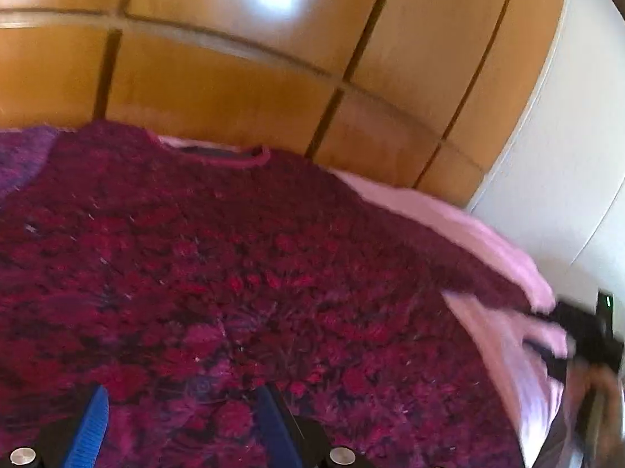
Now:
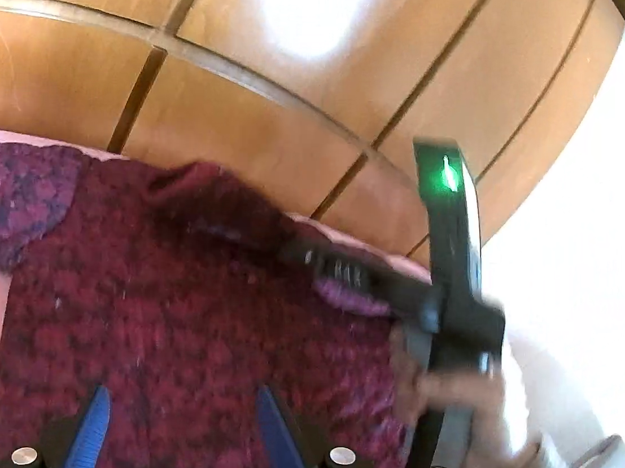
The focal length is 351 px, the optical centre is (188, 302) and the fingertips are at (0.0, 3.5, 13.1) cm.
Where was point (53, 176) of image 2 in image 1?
[28, 145]
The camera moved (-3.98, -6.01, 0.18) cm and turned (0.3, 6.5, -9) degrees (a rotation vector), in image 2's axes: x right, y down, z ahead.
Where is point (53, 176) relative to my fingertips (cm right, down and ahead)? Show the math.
Match in image 1: (28, 145)
Lens distortion: too large to triangulate
Depth ≈ 24.9 cm
Right of the camera ≈ -10.6 cm
Down from the camera ≈ -10.0 cm
From the fingertips = (right, down, depth) - fingertips = (-10.6, -10.0, 24.9) - (0.0, 3.5, 13.1) = (-10.6, -13.5, 11.8) cm
Between the fingers? no
